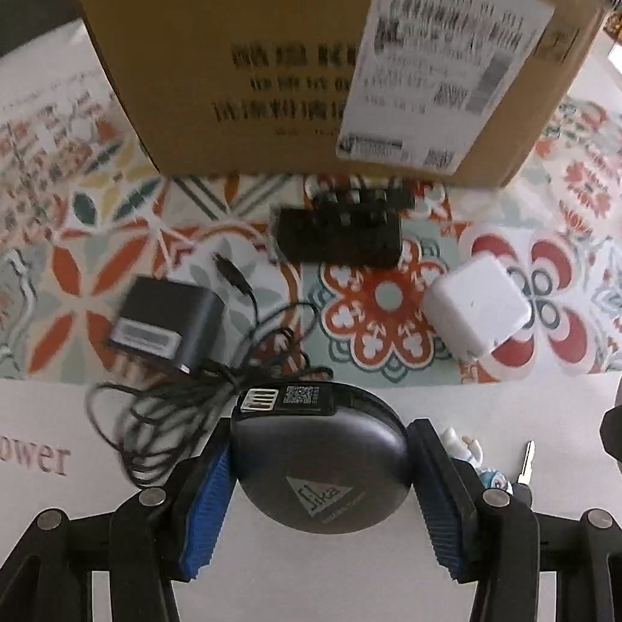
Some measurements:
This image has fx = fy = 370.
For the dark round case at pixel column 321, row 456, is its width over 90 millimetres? No
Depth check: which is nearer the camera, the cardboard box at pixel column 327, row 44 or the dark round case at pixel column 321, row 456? The dark round case
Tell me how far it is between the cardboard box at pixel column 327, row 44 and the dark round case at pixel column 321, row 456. Approximately 161 millimetres
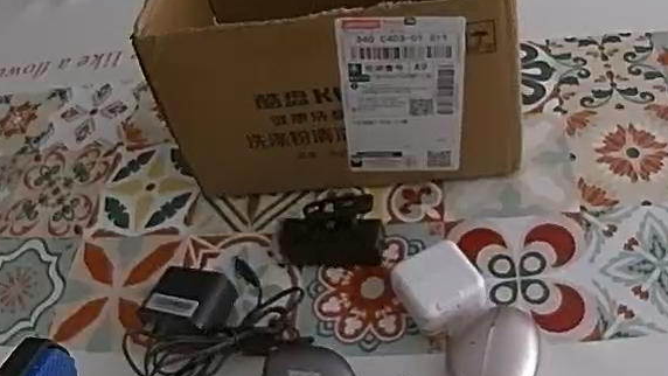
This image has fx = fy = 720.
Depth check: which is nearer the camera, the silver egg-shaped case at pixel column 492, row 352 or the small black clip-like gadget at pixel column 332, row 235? The silver egg-shaped case
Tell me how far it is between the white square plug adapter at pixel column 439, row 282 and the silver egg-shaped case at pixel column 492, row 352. Approximately 56 millimetres
